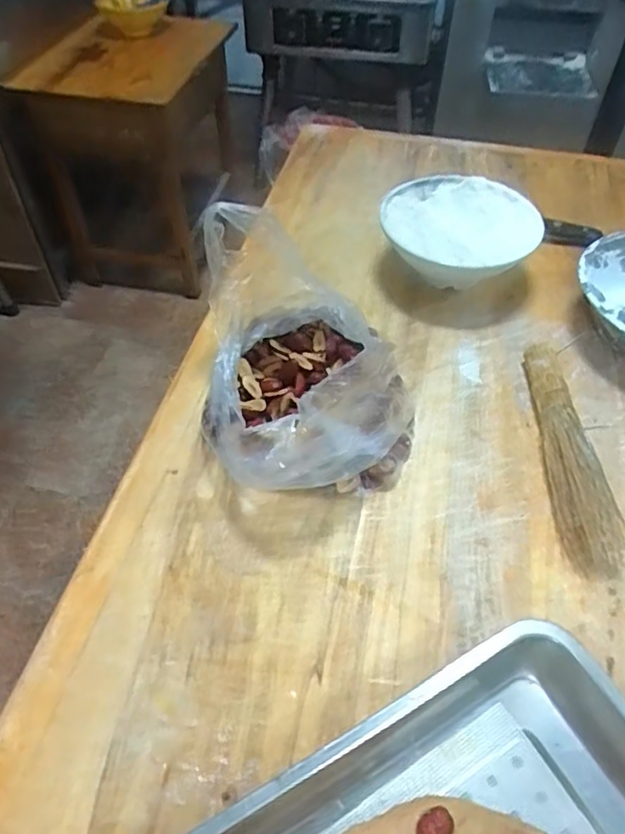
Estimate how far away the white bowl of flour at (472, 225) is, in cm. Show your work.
Opposite edges: (381, 229), (545, 229)
Actual size ≈ 21.0 cm
Size in the image = 545 - 381 = 164 px
Focal length ≈ 600 px
Depth = focal length * actual size / size in the image = 600 * 21.0 / 164 = 76.8 cm
